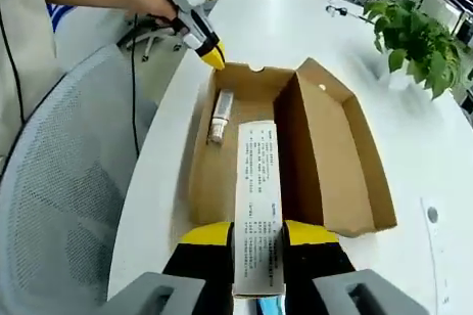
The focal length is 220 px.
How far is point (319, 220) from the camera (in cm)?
22.9
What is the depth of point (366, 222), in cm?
28.2
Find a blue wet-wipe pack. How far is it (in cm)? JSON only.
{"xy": [272, 308], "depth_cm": 18.8}
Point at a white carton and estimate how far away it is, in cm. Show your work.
Pixel: (258, 209)
Edges: (235, 209), (280, 209)
Apparent size = 280 - 235 = 45 px
Actual size: about 2.5 cm
Distance = focal length * actual size / apparent size = 220 * 2.5 / 45 = 12.2 cm
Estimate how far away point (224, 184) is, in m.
0.32
